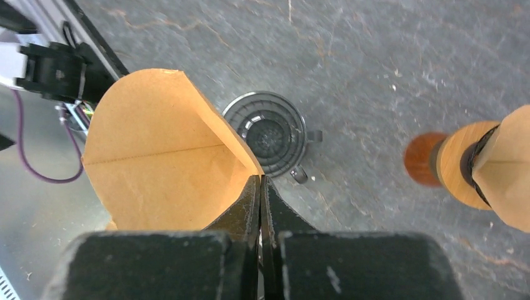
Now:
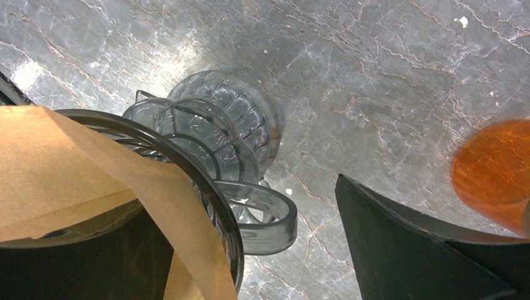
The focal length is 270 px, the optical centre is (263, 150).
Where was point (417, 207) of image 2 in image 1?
[389, 186]
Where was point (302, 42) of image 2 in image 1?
[319, 97]
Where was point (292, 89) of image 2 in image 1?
[314, 119]
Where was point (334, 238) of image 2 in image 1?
[342, 210]
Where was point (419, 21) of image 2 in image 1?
[373, 87]
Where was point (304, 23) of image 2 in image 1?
[320, 88]
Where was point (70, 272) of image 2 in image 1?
on the gripper
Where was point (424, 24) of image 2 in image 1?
[376, 88]
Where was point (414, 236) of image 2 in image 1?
on the gripper
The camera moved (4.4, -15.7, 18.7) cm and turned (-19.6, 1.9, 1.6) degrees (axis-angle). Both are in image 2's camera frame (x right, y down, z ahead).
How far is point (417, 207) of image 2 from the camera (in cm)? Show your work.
Same point in image 1: (389, 186)
Lens distortion: small
Without the rotation = (389, 186) rotated by (19.6, -1.9, -1.6) degrees = (380, 89)
Shift in y = 89 - 207 = -118 px
Pixels from centre = 89 - 150 = -61 px
Depth = (focal length × move down - pixels from centre × move ahead) / shift = (270 × (-15.7) - (-61) × 18.7) / (-118) = (-4239 - (-1140.7)) / (-118) = -3098.3 / (-118) = 26.3 cm
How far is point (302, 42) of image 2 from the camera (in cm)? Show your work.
Same point in image 1: (319, 97)
Lens distortion: small
Without the rotation = (319, 97) rotated by (19.6, -1.9, -1.6) degrees = (314, -11)
Shift in y = -11 - 42 = -53 px
Pixels from centre = -11 - 150 = -161 px
Depth = (focal length × move down - pixels from centre × move ahead) / shift = (270 × (-15.7) - (-161) × 18.7) / (-53) = (-4239 - (-3010.7)) / (-53) = -1228.3 / (-53) = 23.2 cm
